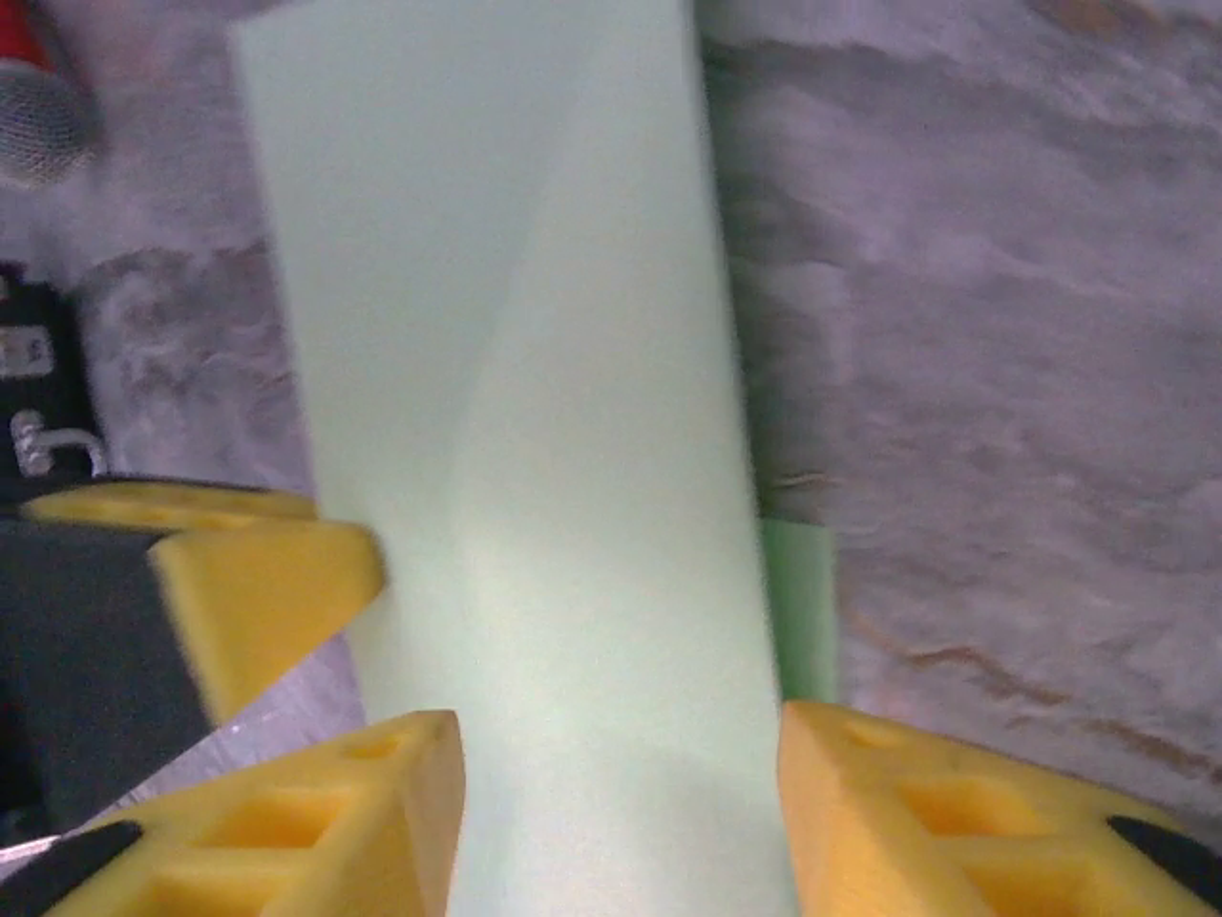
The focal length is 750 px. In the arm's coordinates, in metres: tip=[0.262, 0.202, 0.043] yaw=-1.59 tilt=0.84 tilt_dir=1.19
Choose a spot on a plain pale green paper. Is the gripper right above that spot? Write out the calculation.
Plain pale green paper: pixel (489, 190)
Going straight down, the gripper lands at: (758, 668)
Offset right in the image ~ -0.047 m
Offset up in the image ~ 0.074 m
Image right, in the arm's axes = (cos(yaw), sin(yaw)) = (cos(-1.59), sin(-1.59)) = (-0.019, -1.000)
Image up, in the arm's axes = (-sin(yaw), cos(yaw)) = (1.000, -0.019)
Move = offset right * image right + offset up * image up = -0.047 * (-0.019, -1.000) + 0.074 * (1.000, -0.019) = (0.075, 0.046) m
Goal = tip + move = (0.262, 0.202) + (0.075, 0.046) = (0.337, 0.248) m
Distance to move = sqrt(0.075**2 + 0.046**2) = 0.088 m
Lined up (within 0.02 m)? 0.088 >= 0.02, so no
